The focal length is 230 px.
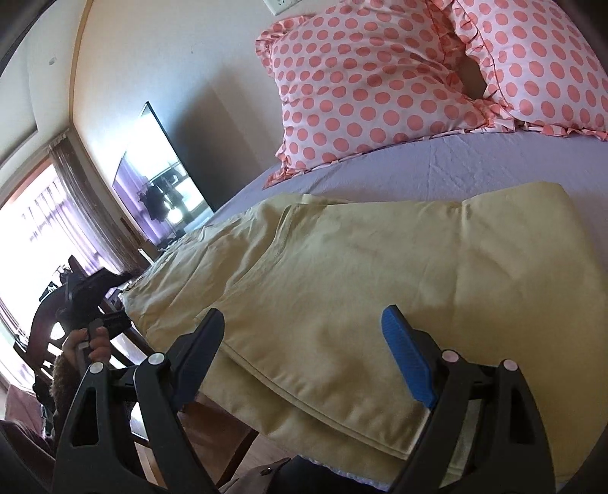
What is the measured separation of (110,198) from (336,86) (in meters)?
3.164

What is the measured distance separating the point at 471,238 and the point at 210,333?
0.576 ft

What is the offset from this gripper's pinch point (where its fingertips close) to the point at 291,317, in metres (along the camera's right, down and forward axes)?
(-0.010, 0.014, 0.036)

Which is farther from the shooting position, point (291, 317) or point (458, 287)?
point (291, 317)

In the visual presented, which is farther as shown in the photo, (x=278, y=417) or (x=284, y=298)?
(x=284, y=298)

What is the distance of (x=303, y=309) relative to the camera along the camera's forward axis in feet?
0.545

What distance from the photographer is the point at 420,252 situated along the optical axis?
0.511 ft

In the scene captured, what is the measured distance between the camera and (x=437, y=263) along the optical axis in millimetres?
141

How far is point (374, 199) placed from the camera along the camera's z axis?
256mm

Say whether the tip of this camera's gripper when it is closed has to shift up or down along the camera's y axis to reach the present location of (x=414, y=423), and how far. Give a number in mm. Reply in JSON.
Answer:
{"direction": "down", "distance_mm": 46}

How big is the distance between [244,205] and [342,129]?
0.861 feet

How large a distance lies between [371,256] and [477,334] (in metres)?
0.100

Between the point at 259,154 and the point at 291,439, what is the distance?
0.852 m

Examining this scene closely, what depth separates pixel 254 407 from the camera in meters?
0.120

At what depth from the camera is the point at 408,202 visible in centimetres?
20.4

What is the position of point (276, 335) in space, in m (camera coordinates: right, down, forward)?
(-0.019, 0.062, 0.157)

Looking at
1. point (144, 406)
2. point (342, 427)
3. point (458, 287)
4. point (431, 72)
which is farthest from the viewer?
point (431, 72)

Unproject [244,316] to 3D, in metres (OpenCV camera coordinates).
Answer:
(-0.049, 0.057, 0.182)

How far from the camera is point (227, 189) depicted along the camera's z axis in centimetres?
102.1

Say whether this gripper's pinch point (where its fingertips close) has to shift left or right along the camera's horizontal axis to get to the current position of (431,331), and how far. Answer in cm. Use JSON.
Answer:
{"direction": "right", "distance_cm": 6.9}

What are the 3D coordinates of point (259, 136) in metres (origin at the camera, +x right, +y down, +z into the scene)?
(-0.155, -0.390, 0.746)

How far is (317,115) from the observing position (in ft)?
1.369

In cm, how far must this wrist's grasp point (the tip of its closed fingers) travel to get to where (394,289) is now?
6.1

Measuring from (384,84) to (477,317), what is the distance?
0.419 m

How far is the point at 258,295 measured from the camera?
0.646 feet

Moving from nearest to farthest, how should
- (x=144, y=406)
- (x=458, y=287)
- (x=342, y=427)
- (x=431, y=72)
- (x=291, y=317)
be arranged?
(x=144, y=406)
(x=342, y=427)
(x=458, y=287)
(x=291, y=317)
(x=431, y=72)

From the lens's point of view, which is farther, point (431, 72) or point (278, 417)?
point (431, 72)
